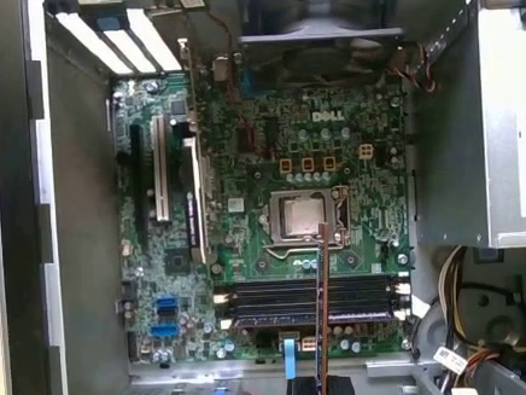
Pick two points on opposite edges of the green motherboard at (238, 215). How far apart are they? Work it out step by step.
Actual span ≈ 24.2 cm
Opposite edges: (120, 219), (406, 210)
Span in the image = √((406 − 120)² + (219 − 210)²) = 286 px
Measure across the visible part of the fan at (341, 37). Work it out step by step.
Actual span ≈ 8.7 cm
Opposite edges: (241, 41), (401, 36)
Span in the image = √((401 − 241)² + (41 − 36)²) = 160 px
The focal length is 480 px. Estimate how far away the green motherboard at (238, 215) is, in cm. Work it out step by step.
Depth = focal length × actual span / span in the image = 480 × 24.2 / 286 = 40.6 cm
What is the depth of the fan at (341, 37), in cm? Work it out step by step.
Depth = focal length × actual span / span in the image = 480 × 8.7 / 160 = 26.1 cm
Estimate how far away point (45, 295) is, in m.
0.257
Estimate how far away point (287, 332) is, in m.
0.399
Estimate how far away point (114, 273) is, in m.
0.388
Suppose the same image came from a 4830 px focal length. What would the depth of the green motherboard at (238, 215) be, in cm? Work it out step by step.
Depth = focal length × actual span / span in the image = 4830 × 24.2 / 286 = 408.7 cm
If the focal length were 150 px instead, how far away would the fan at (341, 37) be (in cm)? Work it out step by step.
Depth = focal length × actual span / span in the image = 150 × 8.7 / 160 = 8.2 cm
